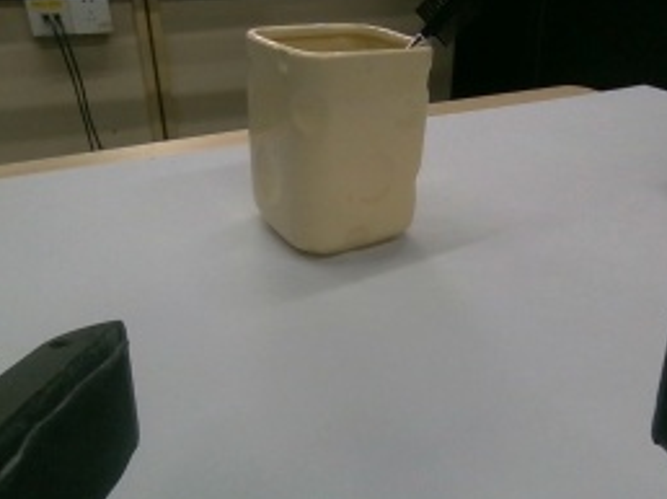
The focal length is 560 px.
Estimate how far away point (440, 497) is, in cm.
19.2
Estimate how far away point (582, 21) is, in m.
1.316
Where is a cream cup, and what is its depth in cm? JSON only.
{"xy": [339, 133], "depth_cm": 27.6}
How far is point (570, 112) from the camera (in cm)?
58.2
